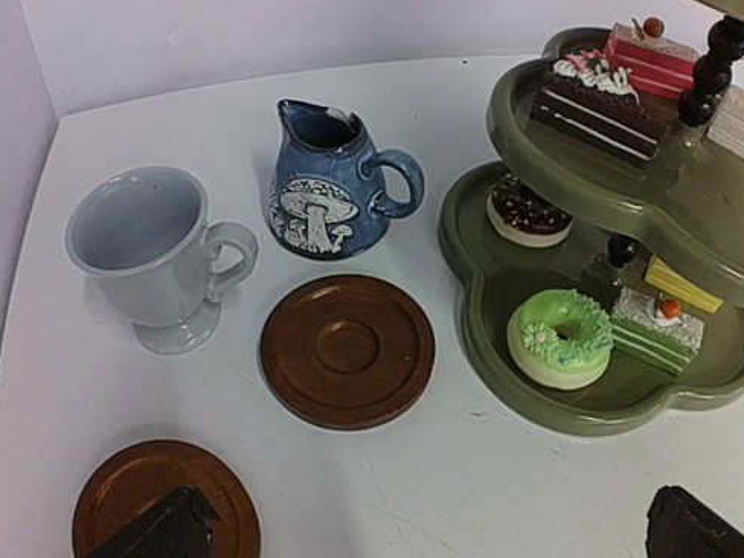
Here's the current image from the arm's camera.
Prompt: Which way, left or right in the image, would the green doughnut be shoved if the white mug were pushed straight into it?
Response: right

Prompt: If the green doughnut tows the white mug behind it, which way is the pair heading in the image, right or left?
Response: right

